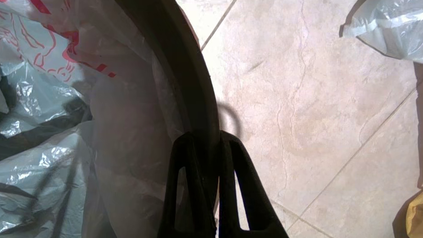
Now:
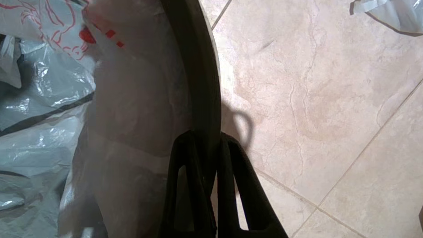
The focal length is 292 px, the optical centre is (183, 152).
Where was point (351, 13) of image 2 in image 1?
[340, 36]
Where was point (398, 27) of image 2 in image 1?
[384, 51]
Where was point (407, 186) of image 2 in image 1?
[383, 198]
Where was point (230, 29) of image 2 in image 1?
[220, 49]
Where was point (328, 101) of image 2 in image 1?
[313, 120]
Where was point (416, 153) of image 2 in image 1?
[394, 168]
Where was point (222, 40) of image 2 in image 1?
[212, 60]
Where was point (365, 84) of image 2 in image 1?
[350, 104]
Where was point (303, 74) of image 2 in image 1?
[291, 93]
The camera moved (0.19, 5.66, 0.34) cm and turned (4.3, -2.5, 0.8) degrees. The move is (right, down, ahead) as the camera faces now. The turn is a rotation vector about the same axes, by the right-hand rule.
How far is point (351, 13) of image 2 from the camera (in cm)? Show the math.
Match in image 1: (340, 36)
Lens distortion: small
Corrected for the turn = (340, 36) rotated by (-4.3, 2.5, -0.8) degrees = (351, 56)
Parallax in y = 56 - 13 = 43 px
Pixels from centre = 56 - 152 = -96 px
Depth = (focal length * move down - pixels from centre * move ahead) / parallax = (292 * 5.66 - (-96) * 0.34) / 43 = (1652.72 - (-32.64)) / 43 = 1685.36 / 43 = 39.2 cm
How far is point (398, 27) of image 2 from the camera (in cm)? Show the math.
Match in image 1: (384, 51)
Lens distortion: small
Corrected for the turn = (384, 51) rotated by (-4.3, 2.5, -0.8) degrees = (397, 69)
Parallax in y = 69 - 27 = 42 px
Pixels from centre = 69 - 152 = -83 px
Depth = (focal length * move down - pixels from centre * move ahead) / parallax = (292 * 5.66 - (-83) * 0.34) / 42 = (1652.72 - (-28.22)) / 42 = 1680.94 / 42 = 40.0 cm
